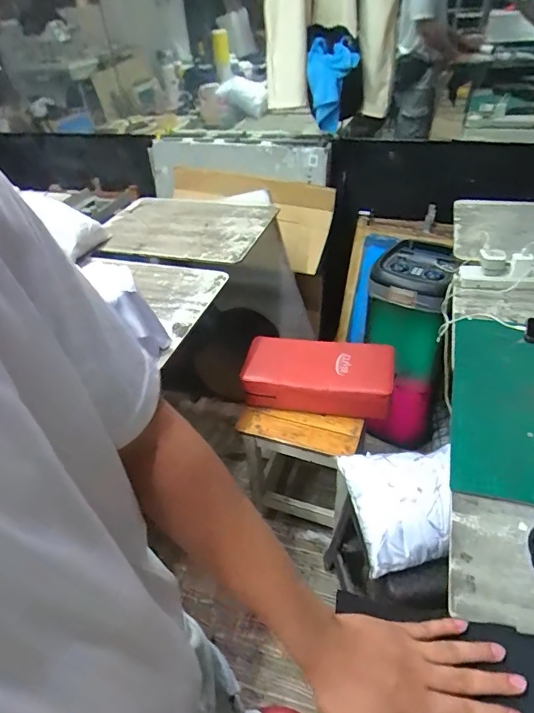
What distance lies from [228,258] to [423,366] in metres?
0.674

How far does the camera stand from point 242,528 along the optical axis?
1.267ft

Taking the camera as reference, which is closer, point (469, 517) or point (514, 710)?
point (514, 710)

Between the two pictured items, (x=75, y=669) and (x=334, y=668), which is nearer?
(x=75, y=669)

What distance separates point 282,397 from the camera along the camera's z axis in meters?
1.184

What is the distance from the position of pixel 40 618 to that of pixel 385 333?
1.295 metres

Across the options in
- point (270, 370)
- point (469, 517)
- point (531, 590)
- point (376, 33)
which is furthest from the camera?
point (376, 33)

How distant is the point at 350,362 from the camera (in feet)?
3.899

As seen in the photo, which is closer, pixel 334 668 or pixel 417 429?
pixel 334 668

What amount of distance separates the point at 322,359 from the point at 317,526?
0.552 metres

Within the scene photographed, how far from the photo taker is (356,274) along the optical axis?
1821 millimetres

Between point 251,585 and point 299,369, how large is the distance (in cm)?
84.4

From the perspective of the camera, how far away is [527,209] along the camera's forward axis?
133.5cm

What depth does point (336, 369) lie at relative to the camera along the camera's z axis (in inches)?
47.18

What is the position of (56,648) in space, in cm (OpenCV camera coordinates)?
(-11.0, 15.3, 23.1)

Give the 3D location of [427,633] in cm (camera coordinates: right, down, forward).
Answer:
(15.0, 25.9, 41.2)

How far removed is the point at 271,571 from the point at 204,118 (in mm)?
2515

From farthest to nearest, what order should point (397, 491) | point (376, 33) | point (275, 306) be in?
point (275, 306), point (376, 33), point (397, 491)

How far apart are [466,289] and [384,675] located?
0.881m

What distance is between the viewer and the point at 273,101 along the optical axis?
5.106 feet

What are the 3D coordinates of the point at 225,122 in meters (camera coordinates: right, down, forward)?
(-0.209, -1.170, 2.204)

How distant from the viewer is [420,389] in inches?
56.11

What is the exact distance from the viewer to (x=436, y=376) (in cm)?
135.0
